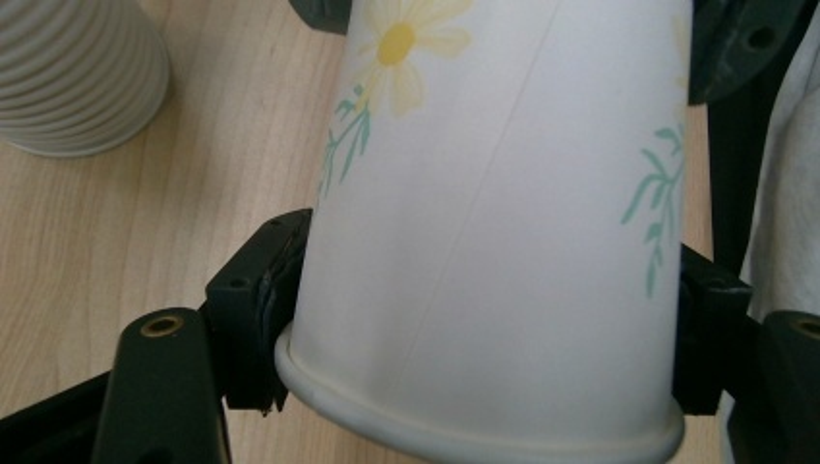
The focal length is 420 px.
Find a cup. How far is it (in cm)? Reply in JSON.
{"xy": [494, 240], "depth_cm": 5.6}
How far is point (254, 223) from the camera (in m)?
0.17
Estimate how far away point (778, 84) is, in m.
0.21
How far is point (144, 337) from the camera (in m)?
0.07
